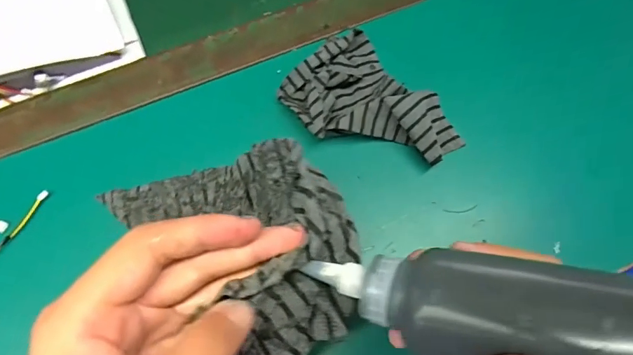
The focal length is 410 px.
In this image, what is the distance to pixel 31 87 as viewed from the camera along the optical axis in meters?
0.393

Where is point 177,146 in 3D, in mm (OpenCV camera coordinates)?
(-126, -28, 374)

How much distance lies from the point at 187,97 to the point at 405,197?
21.8cm

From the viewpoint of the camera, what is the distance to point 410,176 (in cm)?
35.1

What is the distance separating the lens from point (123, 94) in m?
0.378

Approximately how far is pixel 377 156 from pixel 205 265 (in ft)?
0.706

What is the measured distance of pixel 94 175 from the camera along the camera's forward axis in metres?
0.355

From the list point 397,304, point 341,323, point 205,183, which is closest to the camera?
point 397,304

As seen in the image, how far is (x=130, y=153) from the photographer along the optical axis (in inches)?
14.35

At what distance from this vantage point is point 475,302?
0.145m

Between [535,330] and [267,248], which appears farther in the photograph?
[267,248]

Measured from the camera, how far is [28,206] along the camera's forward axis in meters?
0.338

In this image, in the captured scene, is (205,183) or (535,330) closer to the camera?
(535,330)

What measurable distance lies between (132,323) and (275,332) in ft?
0.221

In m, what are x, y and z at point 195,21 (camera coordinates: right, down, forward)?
(-0.127, -0.165, 0.438)

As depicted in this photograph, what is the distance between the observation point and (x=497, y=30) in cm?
75.4

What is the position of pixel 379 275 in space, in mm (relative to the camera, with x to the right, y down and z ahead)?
(27, 41, 170)

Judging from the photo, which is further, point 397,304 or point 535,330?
point 397,304

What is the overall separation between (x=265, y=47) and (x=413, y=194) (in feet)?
0.652

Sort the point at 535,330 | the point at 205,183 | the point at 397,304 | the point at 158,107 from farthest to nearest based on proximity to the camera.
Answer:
the point at 158,107
the point at 205,183
the point at 397,304
the point at 535,330

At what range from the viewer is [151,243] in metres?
0.159

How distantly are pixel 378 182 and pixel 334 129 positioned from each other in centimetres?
6.3

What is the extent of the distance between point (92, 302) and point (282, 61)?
29.0cm
